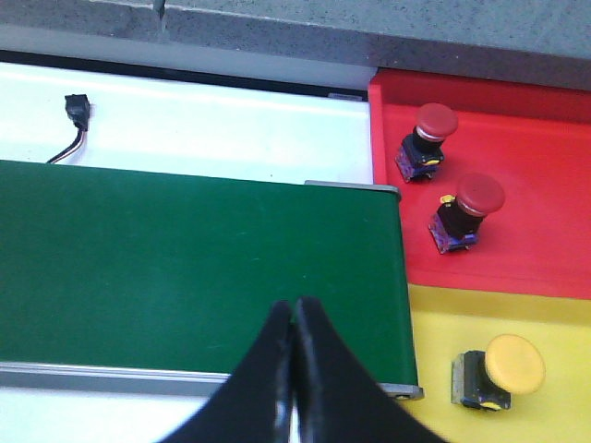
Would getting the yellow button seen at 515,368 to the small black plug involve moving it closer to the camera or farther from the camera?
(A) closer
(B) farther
B
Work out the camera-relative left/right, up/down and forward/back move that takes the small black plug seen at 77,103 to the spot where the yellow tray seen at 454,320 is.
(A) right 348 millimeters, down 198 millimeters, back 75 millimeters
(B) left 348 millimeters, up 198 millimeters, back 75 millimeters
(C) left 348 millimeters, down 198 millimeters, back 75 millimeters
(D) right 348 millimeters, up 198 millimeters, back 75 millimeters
A
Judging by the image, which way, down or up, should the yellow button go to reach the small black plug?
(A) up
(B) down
A
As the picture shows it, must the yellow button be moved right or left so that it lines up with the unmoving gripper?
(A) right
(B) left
B
